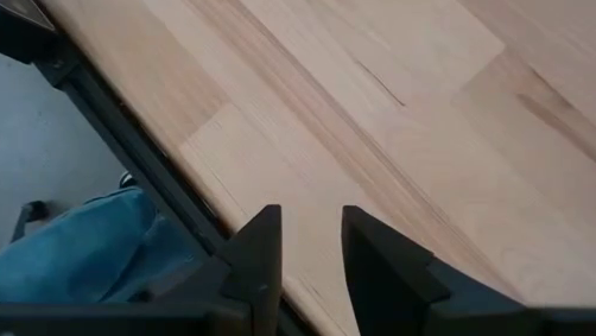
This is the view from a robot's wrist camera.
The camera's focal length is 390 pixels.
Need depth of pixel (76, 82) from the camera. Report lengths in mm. 249mm
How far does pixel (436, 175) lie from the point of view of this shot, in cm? 22.9cm
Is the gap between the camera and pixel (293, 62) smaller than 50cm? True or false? true
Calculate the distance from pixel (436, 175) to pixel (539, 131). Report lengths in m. 0.063m
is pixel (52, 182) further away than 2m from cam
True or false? false
